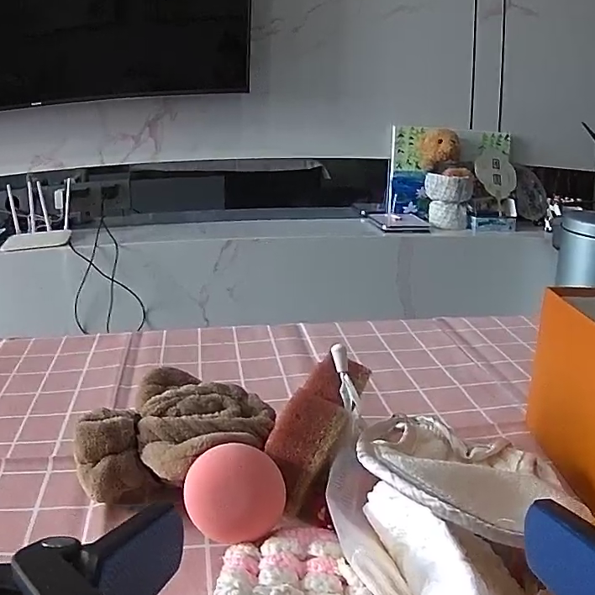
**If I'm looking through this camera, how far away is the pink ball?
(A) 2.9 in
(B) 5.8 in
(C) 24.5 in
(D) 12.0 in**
D

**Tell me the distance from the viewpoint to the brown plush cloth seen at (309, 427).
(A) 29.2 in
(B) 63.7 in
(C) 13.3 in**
C

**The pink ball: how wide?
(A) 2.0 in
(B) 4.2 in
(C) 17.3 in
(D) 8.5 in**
A

